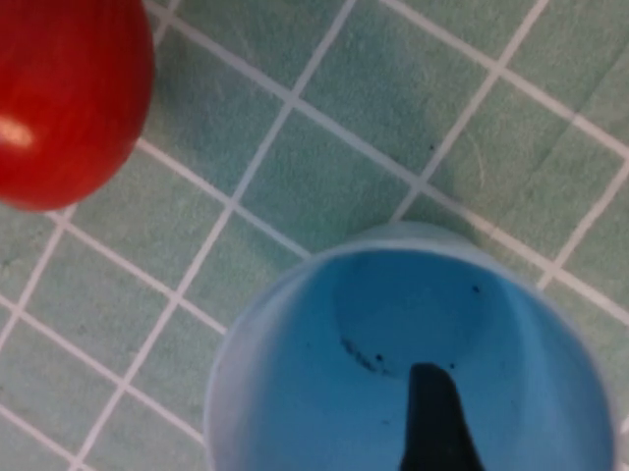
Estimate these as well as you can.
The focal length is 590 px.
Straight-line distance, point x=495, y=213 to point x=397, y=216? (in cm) about 3.5 cm
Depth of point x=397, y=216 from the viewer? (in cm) about 21.9 cm
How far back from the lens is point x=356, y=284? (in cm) about 20.9 cm
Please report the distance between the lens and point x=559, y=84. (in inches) about 8.0 in
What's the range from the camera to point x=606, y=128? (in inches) about 8.0 in
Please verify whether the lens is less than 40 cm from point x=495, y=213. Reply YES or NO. YES
